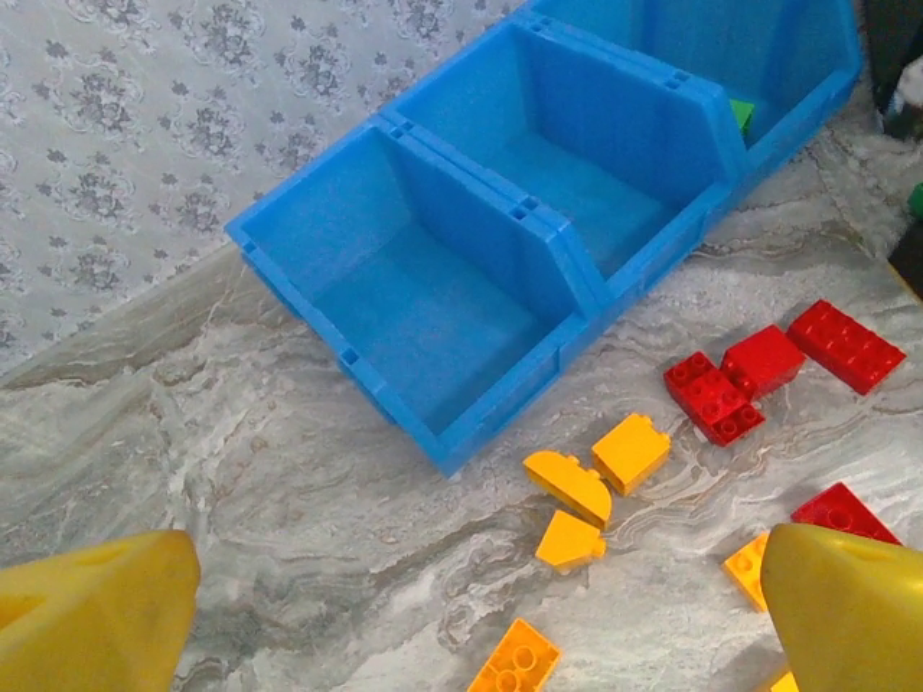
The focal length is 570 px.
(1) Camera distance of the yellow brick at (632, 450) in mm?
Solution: 359
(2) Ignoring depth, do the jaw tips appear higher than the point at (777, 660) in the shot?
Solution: yes
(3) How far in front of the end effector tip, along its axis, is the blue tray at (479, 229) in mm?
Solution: 351
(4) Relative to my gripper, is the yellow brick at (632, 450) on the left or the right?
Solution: right
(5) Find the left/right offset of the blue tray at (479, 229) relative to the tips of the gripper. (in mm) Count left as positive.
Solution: -3
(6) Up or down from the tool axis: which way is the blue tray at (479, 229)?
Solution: down
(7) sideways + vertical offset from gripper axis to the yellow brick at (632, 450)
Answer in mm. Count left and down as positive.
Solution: [-100, 143]
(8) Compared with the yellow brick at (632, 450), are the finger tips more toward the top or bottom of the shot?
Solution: bottom
